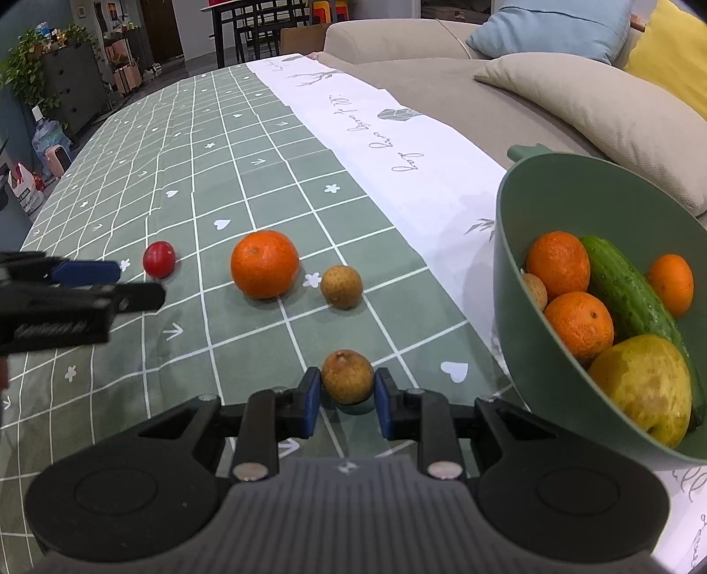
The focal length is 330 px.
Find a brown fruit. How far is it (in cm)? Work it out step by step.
Position in the image: (348, 376)
Edge pixels: (336, 406), (358, 352)
Span in pixels = √((358 - 336)² + (406 - 352)²) = 58 px
Actual span ≈ 2.5 cm
Distance from the camera = focal length · actual span / span in pixels = 330 · 2.5 / 58 = 14.2 cm
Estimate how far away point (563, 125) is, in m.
0.35
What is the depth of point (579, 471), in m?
0.05
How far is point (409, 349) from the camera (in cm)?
17.8
